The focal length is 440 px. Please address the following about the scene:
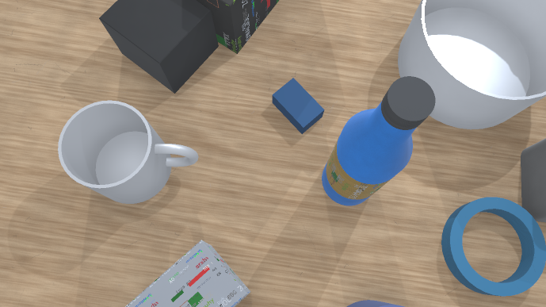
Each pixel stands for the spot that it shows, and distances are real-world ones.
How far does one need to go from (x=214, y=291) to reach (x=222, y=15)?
0.915 ft

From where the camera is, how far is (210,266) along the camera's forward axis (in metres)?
0.396

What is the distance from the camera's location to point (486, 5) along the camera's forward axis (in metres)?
0.537

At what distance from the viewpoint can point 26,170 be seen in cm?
49.4

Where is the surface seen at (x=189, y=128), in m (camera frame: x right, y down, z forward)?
(-0.095, -0.029, 0.508)

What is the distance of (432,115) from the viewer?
50.9cm

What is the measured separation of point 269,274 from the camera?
1.523 ft

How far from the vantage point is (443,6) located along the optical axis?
0.544 m

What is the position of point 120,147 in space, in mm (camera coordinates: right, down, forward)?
(-170, -6, 497)

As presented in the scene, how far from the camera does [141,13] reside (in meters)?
0.462

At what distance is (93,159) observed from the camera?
1.593ft

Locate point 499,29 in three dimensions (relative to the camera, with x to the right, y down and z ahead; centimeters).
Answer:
(28.4, -15.5, 54.2)

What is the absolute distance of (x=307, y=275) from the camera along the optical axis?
0.464m

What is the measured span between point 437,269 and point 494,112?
17.7 centimetres
